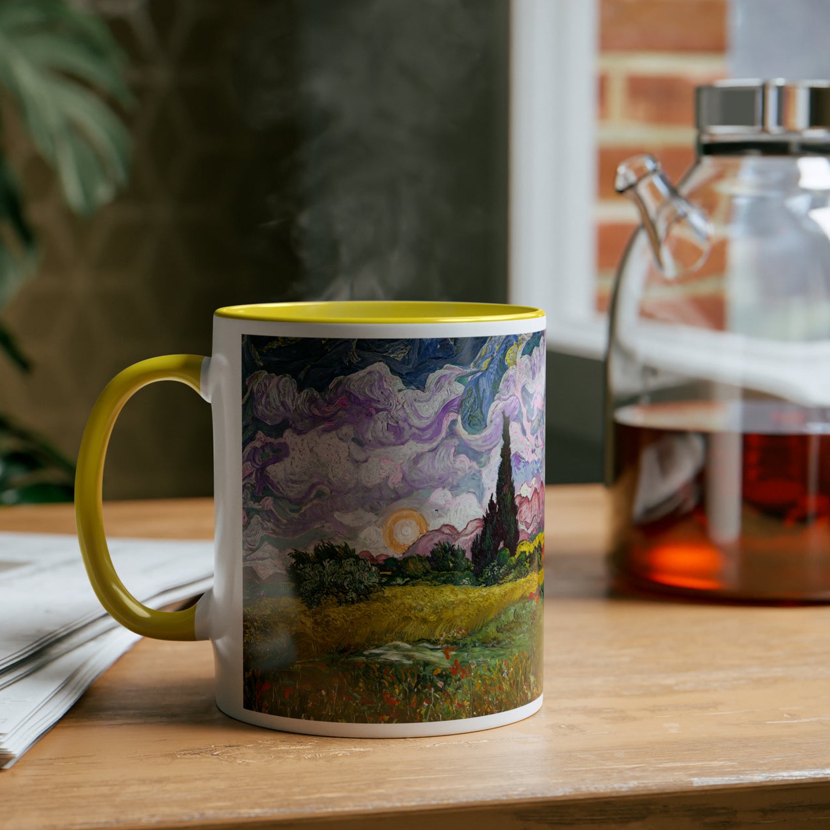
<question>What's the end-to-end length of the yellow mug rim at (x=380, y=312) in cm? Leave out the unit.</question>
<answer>8.4</answer>
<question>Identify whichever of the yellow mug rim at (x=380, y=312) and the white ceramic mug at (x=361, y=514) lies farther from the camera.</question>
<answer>yellow mug rim</answer>
